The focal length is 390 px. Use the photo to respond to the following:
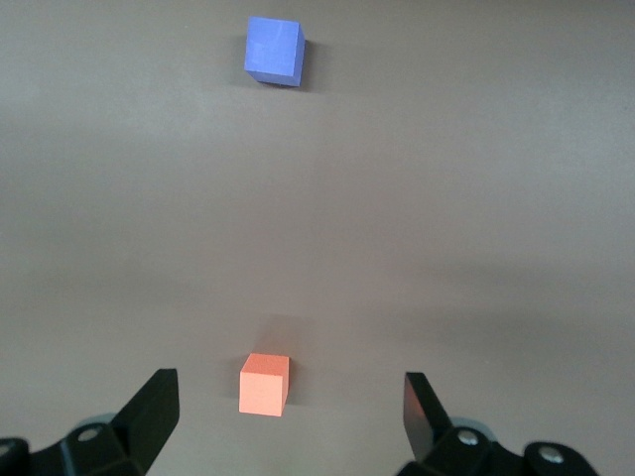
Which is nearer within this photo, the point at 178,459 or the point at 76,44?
the point at 76,44

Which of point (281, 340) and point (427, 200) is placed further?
point (281, 340)

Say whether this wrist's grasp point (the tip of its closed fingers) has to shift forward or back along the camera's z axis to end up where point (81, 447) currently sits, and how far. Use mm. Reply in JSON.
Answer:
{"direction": "back", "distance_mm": 64}

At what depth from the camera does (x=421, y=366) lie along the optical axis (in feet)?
1.884

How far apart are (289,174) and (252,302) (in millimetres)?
199

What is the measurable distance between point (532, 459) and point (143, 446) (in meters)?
0.113

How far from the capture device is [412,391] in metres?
0.135

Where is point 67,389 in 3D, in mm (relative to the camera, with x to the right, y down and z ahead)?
(-413, 245, 622)

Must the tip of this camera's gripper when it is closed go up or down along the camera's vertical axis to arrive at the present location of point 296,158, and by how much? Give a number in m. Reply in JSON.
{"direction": "up", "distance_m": 0.172}

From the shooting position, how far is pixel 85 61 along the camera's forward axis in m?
0.522

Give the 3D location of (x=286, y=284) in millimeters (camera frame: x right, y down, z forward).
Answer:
(-50, 65, 564)

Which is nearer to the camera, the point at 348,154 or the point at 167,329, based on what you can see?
the point at 348,154

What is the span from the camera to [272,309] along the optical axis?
1.882 ft

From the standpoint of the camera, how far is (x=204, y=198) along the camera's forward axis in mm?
547

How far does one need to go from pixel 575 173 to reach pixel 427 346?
31.3 centimetres

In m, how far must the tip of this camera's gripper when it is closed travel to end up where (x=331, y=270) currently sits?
0.392

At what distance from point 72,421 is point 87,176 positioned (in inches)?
16.22

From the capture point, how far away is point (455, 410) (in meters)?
0.584

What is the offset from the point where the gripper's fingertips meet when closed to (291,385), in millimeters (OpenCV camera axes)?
(-34, 167, 432)

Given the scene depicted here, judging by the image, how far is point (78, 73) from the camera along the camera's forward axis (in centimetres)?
52.5

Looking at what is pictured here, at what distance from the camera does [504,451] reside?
107 millimetres

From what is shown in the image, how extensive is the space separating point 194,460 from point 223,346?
21.8cm

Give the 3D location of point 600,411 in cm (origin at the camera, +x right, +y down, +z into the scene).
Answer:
(41.9, 25.6, 56.8)

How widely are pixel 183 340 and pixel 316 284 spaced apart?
0.228 metres

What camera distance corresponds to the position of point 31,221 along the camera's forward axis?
1.873ft
